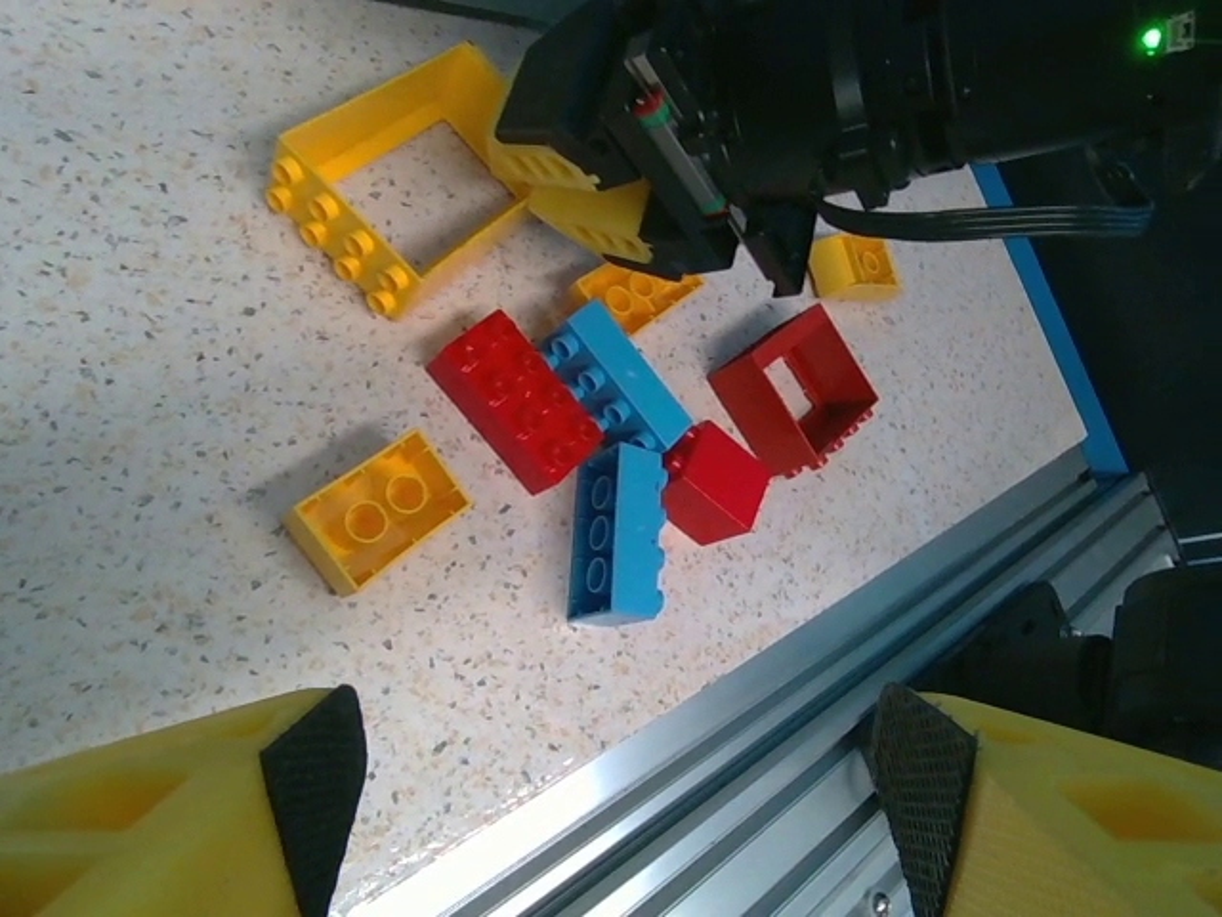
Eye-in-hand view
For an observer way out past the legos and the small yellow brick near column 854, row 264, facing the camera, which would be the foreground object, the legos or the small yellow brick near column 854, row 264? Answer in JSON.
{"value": "the small yellow brick"}

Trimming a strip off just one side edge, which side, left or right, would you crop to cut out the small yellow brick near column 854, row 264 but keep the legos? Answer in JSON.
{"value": "right"}

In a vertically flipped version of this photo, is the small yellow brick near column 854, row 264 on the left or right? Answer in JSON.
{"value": "right"}

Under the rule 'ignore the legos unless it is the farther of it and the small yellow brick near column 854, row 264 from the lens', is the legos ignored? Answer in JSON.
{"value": "yes"}

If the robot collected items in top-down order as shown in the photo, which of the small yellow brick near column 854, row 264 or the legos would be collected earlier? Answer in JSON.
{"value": "the small yellow brick"}

